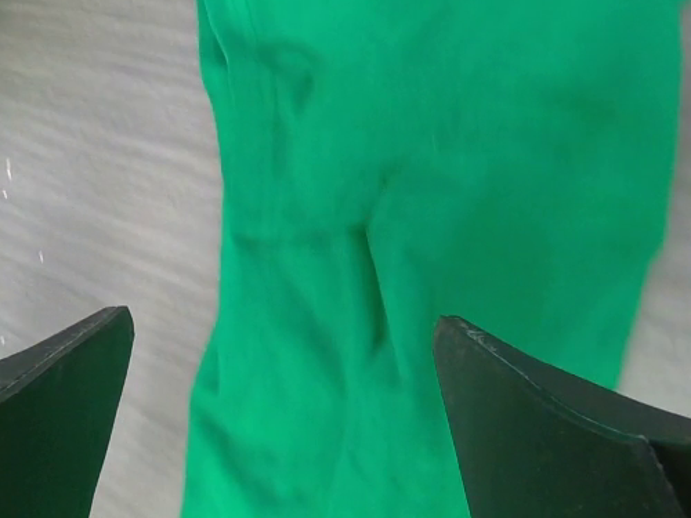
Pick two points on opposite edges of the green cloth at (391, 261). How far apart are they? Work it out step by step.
True size ≈ 18.2 cm
Opposite edges: (222, 256), (647, 270)
Size in pixels = √((647 − 222)² + (270 − 256)²) = 425 px
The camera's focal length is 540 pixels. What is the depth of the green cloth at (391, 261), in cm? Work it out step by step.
Distance = focal length × true size / size in pixels = 540 × 18.2 / 425 = 23.1 cm
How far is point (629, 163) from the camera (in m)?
0.190
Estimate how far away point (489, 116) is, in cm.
21.0
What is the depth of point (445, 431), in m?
0.220
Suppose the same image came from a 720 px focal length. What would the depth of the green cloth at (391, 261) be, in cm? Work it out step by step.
Distance = focal length × true size / size in pixels = 720 × 18.2 / 425 = 30.8 cm
